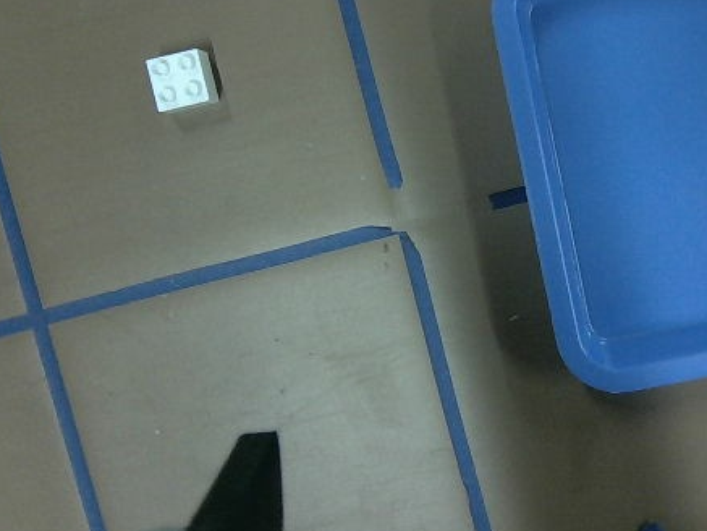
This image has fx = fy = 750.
**Planning a pinch grasp: is the block narrower than the 7 centimetres finger gap?**
yes

**Depth to the block, please. Roughly is fine. Say it as you would aloud.**
forty-five centimetres

